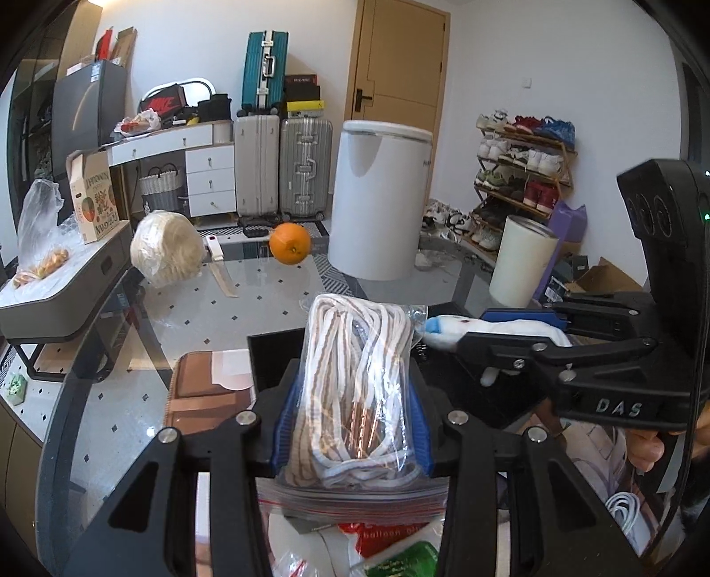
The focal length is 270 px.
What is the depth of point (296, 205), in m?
1.800
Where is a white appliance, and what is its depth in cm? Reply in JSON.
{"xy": [383, 159], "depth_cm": 31.2}
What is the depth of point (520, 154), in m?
1.223
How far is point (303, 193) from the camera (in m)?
1.759
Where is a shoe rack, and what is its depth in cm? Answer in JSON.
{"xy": [566, 185], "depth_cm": 112.2}
